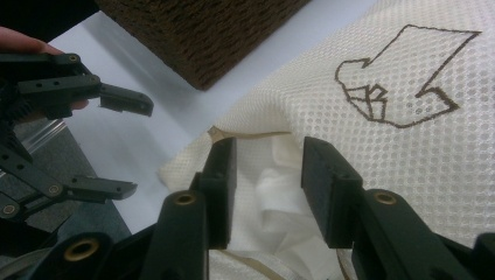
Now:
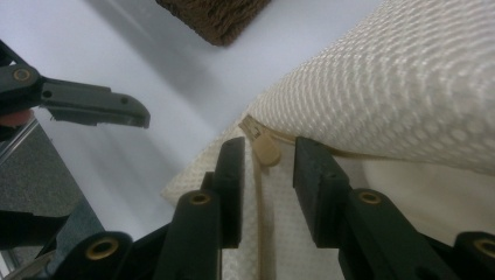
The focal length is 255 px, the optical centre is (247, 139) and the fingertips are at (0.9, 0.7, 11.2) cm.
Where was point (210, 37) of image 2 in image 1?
[195, 84]
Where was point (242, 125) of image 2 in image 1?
[210, 132]
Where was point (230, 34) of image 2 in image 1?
[207, 83]
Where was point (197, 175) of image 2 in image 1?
[181, 160]
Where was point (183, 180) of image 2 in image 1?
[172, 163]
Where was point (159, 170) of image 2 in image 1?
[152, 158]
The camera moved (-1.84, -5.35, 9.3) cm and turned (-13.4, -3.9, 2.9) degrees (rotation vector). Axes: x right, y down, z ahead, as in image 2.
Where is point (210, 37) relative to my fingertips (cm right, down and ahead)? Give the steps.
In image 1: (195, 84)
Lens distortion: small
Without the rotation = (195, 84) rotated by (13.4, 3.9, -2.9) degrees = (205, 21)
Disparity in y = 21 − 37 = -16 px
Pixels from centre = 21 − 139 = -118 px
Depth = (focal length × move down − pixels from centre × move ahead) ÷ disparity = (255 × (-5.35) − (-118) × 9.3) ÷ (-16) = (-1364.25 − (-1097.4)) ÷ (-16) = -266.85 ÷ (-16) = 16.7 cm
Right of the camera = (x − centre x) × depth ÷ focal length = (210 − 247) × 16.7 ÷ 255 = -2.4 cm
Down from the camera = (y − centre y) × depth ÷ focal length = (37 − 139) × 16.7 ÷ 255 = -6.7 cm
Offset = (right, down, depth) − fingertips = (-2.4, -6.7, 16.7) − (0.9, 0.7, 11.2) = (-3.3, -7.4, 5.5) cm
Between the fingers? no
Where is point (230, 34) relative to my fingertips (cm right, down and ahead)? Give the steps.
In image 1: (207, 83)
Lens distortion: small
Without the rotation = (207, 83) rotated by (13.4, 3.9, -2.9) degrees = (218, 19)
Disparity in y = 19 − 34 = -15 px
Pixels from centre = 19 − 139 = -120 px
Depth = (focal length × move down − pixels from centre × move ahead) ÷ disparity = (255 × (-5.35) − (-120) × 9.3) ÷ (-15) = (-1364.25 − (-1116)) ÷ (-15) = -248.25 ÷ (-15) = 16.6 cm
Right of the camera = (x − centre x) × depth ÷ focal length = (230 − 247) × 16.6 ÷ 255 = -1.1 cm
Down from the camera = (y − centre y) × depth ÷ focal length = (34 − 139) × 16.6 ÷ 255 = -6.8 cm
Offset = (right, down, depth) − fingertips = (-1.1, -6.8, 16.6) − (0.9, 0.7, 11.2) = (-2.0, -7.5, 5.4) cm
Between the fingers? no
